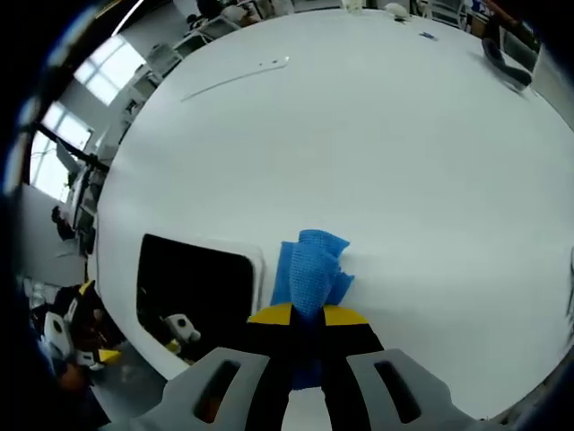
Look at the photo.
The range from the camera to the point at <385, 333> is 131 mm.
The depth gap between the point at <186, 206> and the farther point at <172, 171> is 35 mm.
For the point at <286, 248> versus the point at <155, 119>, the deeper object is the point at <155, 119>.
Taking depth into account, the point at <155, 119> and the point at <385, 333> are 686 mm apart.
